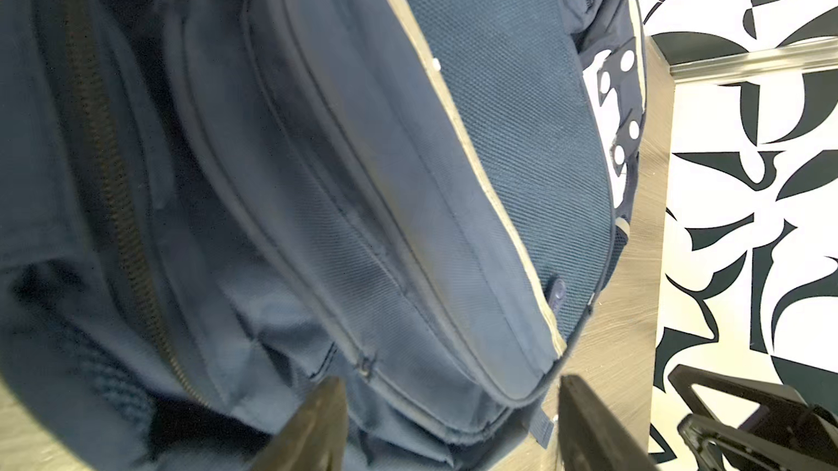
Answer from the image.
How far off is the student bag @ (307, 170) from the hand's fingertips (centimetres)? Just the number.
7
